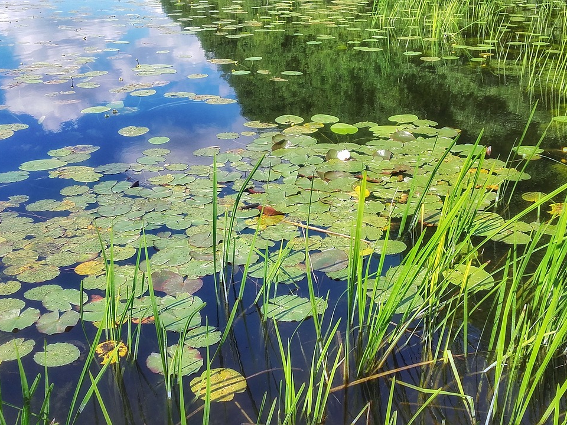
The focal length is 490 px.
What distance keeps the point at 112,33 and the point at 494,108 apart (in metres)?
4.41

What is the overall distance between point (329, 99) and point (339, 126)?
2.30ft

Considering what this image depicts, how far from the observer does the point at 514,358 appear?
111 centimetres

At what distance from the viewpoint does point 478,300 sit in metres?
1.46

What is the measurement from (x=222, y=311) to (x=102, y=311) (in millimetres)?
334

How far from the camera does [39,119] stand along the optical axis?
9.91 ft

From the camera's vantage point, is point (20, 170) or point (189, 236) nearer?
point (189, 236)

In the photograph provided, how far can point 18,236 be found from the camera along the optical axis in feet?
5.90

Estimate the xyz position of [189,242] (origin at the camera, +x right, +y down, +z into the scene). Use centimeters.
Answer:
(-33, 10, 174)

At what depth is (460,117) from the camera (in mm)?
2988

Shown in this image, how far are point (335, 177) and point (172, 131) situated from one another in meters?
1.12

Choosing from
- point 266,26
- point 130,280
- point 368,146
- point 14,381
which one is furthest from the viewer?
point 266,26

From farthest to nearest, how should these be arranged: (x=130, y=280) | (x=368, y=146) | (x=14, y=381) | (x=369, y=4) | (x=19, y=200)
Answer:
(x=369, y=4) > (x=368, y=146) > (x=19, y=200) > (x=130, y=280) > (x=14, y=381)

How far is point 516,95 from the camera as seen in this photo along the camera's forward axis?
335 cm

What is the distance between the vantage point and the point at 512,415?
99 cm

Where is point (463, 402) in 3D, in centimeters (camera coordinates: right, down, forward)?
(41, 43, 109)

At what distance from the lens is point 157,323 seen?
1079 mm

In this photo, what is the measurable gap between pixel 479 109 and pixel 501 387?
7.73ft

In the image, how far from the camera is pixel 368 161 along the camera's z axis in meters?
2.38

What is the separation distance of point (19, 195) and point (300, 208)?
119 cm

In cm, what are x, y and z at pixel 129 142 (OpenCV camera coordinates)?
(-83, -38, 269)

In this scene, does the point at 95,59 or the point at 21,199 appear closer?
the point at 21,199

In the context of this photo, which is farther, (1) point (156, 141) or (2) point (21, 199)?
(1) point (156, 141)
